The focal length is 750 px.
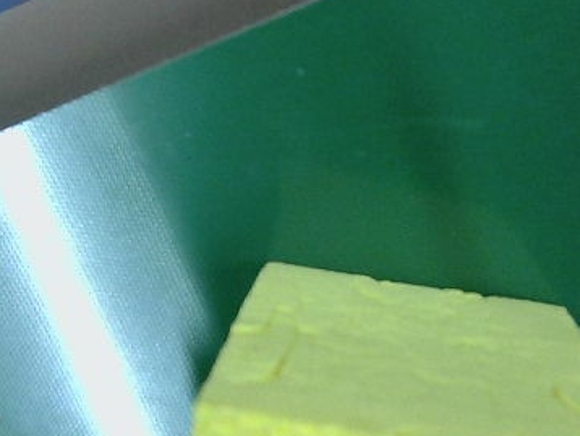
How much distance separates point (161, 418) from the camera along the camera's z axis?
16.3 cm

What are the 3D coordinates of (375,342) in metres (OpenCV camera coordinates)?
(0.014, 0.021, 0.123)

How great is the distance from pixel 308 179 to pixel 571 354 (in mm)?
57

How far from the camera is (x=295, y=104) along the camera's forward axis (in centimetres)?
14.3

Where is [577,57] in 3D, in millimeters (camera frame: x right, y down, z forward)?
(52, -29, 135)

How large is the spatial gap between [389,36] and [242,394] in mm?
71

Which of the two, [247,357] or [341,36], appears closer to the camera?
[247,357]

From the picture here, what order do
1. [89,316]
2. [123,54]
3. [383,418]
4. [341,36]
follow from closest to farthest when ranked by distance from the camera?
[383,418], [341,36], [89,316], [123,54]

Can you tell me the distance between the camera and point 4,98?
22.2 centimetres

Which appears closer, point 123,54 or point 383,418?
point 383,418

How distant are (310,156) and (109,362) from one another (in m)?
0.06

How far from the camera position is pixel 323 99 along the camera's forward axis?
0.14 m

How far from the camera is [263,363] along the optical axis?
11.5 centimetres

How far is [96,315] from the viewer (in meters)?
0.16

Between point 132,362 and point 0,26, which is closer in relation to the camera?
point 132,362

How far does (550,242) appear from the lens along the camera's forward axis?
0.14m

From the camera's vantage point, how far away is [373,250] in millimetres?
148

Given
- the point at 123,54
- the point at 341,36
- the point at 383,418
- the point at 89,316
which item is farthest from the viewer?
the point at 123,54

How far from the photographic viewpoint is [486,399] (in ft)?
0.36

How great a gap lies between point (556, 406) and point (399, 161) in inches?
2.10

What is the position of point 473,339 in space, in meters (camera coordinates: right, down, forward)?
(0.031, 0.021, 0.128)

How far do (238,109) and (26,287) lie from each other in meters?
0.06

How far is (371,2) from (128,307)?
0.08 m
